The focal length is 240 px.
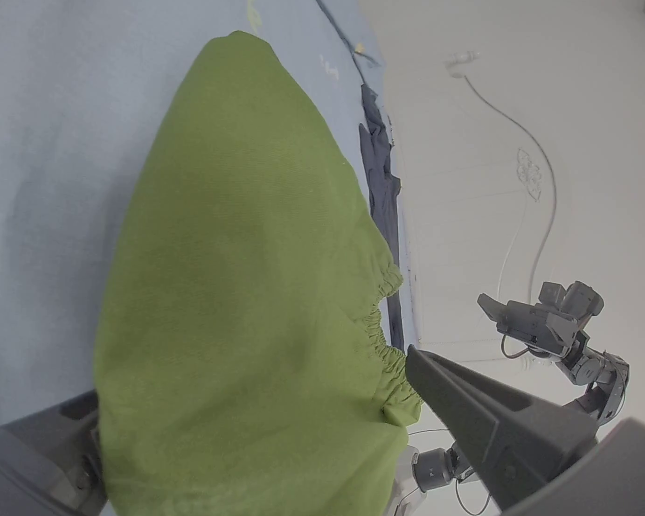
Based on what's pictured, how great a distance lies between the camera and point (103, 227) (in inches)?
2.41

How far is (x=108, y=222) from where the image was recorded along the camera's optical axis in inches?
2.48

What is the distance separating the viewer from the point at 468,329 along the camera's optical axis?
822 millimetres

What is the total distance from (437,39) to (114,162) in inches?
66.13

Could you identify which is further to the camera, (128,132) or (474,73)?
(474,73)

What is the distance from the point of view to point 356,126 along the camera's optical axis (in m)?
0.427

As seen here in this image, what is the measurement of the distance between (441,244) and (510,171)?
41.5cm

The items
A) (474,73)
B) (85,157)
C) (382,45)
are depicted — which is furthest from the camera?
(382,45)

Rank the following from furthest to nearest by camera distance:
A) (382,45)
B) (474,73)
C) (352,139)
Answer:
(382,45) > (474,73) > (352,139)

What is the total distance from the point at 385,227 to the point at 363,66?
1.653 ft

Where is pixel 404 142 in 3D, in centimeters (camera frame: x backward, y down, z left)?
(-101.8, -52.3, -38.8)

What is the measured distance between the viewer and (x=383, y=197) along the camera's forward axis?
0.501 m

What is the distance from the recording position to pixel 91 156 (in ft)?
0.181

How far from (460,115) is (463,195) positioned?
1.293 feet

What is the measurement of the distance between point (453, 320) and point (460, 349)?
11.1 centimetres

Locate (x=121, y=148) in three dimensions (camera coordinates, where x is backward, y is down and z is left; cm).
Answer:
(-6.6, -4.0, 7.4)

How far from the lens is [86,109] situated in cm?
5.1

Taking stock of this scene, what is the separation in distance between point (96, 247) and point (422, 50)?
5.374 ft

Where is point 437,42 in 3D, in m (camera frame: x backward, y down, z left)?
(-0.990, -1.177, -0.689)

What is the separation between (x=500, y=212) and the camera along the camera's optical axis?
813mm

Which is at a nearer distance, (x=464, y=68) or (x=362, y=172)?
(x=362, y=172)

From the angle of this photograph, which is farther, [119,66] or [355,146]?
[355,146]

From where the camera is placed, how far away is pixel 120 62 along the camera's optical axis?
59 millimetres
